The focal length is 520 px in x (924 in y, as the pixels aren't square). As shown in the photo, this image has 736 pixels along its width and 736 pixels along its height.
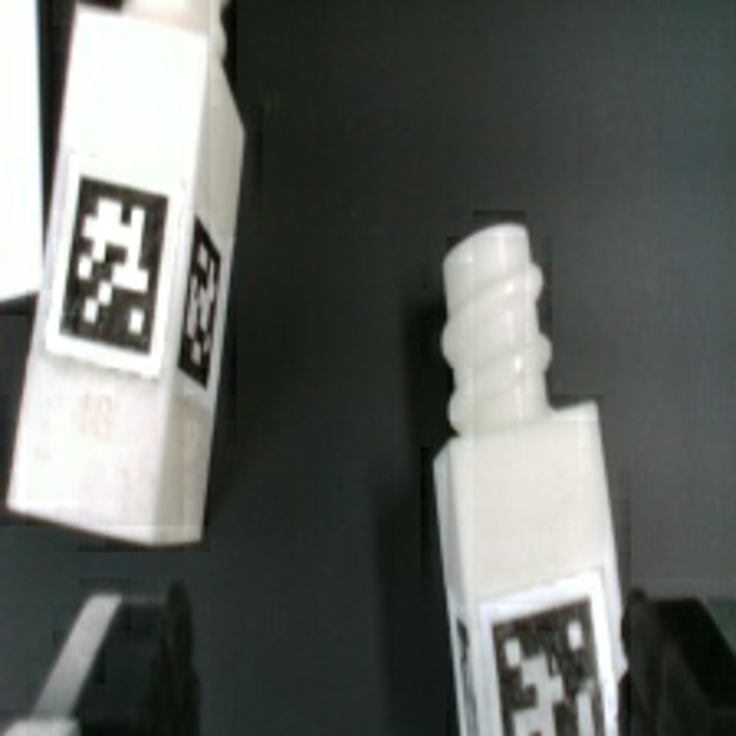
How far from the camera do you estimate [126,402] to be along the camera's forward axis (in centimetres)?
10.5

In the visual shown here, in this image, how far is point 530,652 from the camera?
0.10 metres

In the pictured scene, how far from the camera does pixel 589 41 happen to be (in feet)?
0.47

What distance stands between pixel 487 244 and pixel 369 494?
0.05 meters

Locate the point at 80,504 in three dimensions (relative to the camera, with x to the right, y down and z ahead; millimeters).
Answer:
(-58, 16, 103)

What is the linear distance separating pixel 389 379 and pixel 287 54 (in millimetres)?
58

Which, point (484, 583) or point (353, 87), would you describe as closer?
point (484, 583)

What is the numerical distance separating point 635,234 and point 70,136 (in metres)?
0.14

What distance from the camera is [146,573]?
0.431ft

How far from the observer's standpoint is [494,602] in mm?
100

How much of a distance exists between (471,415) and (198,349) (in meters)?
0.06

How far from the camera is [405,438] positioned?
5.27 inches

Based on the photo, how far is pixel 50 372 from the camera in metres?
0.11

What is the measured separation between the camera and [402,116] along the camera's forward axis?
142 mm

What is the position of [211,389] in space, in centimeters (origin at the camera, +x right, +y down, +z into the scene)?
(-4.1, 0.4, 13.2)

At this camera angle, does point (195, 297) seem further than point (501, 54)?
No

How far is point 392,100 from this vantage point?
0.469ft

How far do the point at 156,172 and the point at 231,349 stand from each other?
0.04 metres

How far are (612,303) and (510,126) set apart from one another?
0.04 m

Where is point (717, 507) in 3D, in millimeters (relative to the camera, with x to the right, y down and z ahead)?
(87, 21, 132)

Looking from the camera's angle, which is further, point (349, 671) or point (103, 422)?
point (349, 671)
